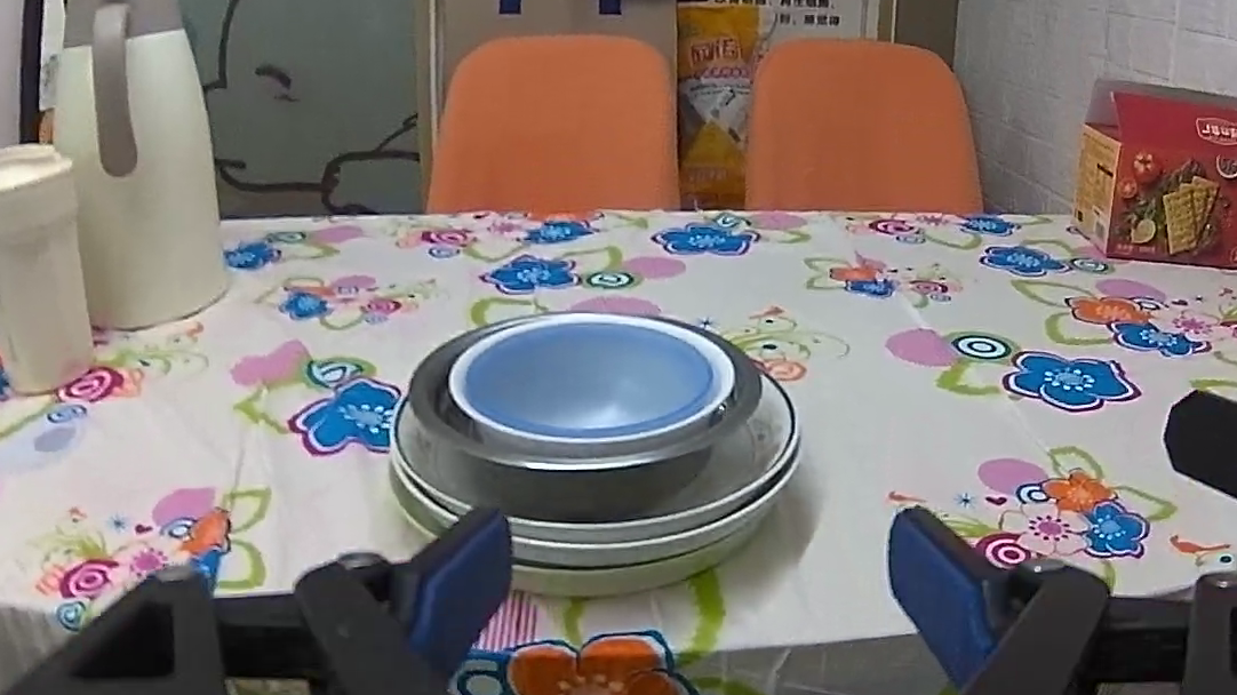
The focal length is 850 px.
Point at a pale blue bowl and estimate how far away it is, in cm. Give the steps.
Position in the image: (561, 383)
Edge pixels: (448, 384), (733, 384)
Apparent size = 733 − 448 = 285 px
True size ≈ 11.6 cm
Distance = focal length × true size ÷ apparent size = 850 × 11.6 ÷ 285 = 34.6 cm
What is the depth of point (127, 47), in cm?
45.6
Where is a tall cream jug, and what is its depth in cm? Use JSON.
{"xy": [129, 94], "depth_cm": 46.1}
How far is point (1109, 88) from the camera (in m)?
0.760
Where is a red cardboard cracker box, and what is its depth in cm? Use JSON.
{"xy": [1184, 176], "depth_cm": 70.4}
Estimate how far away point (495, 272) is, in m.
0.653
